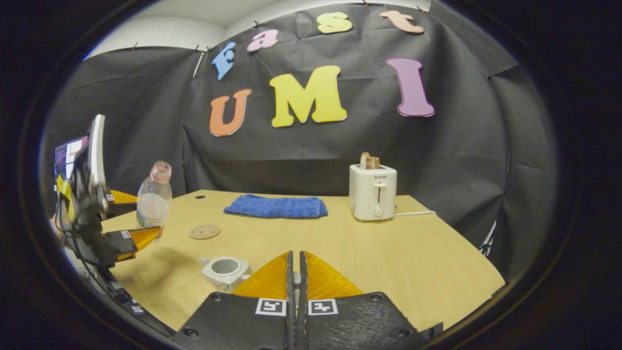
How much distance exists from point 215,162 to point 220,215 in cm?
63.4

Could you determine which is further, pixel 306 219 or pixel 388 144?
pixel 388 144

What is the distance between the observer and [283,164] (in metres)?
0.872

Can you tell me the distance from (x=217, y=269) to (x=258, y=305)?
0.612 feet

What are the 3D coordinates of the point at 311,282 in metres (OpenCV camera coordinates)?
(0.002, 0.073, 0.090)

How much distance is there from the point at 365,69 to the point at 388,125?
0.314 metres

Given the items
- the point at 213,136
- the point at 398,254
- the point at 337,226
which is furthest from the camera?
the point at 213,136

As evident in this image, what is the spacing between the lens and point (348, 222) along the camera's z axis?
0.505 m

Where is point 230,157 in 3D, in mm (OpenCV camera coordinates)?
(-481, -131, 991)

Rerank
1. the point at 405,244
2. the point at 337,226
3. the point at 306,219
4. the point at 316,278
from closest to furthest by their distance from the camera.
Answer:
1. the point at 316,278
2. the point at 405,244
3. the point at 337,226
4. the point at 306,219

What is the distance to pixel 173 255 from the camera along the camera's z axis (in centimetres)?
27.1

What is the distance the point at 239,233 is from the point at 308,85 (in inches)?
30.60

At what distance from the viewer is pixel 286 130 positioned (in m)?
0.845

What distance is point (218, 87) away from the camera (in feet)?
3.456

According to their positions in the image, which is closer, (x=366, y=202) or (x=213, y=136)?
(x=366, y=202)

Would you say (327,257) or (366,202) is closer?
(327,257)

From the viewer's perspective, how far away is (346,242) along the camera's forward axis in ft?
1.250

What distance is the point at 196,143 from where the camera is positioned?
111.3cm

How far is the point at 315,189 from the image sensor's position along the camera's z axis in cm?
83.9

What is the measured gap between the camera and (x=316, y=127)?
783 millimetres

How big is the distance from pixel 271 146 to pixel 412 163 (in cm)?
67.1

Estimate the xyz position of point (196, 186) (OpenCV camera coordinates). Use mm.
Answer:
(-895, 83, 1192)

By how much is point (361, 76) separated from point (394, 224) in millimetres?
686
